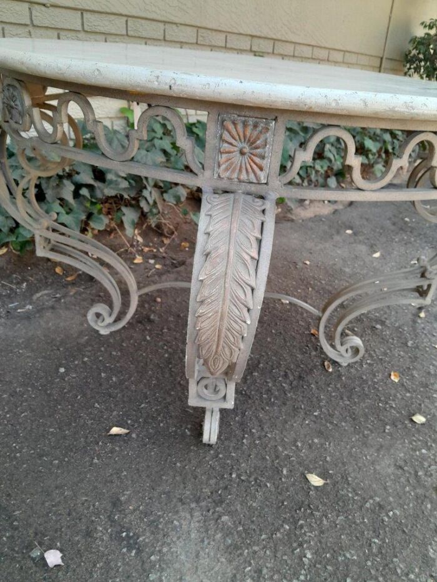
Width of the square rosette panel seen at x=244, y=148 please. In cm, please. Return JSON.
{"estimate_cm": 9.7}

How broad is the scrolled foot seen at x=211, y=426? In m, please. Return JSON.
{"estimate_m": 0.027}

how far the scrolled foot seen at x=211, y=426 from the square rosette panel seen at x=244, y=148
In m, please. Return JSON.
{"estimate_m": 0.543}

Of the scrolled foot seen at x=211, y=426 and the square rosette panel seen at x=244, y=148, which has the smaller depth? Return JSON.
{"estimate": "square rosette panel"}

